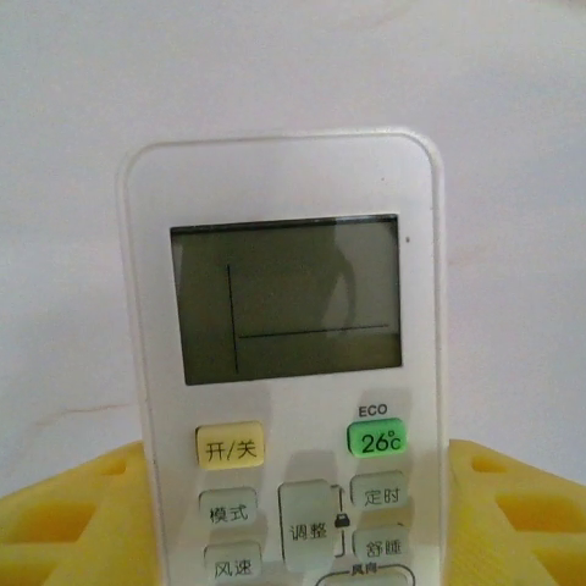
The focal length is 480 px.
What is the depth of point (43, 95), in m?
0.229
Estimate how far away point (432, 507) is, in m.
0.084
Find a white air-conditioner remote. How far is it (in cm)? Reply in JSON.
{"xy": [283, 256], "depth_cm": 8.1}
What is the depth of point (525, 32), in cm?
39.4
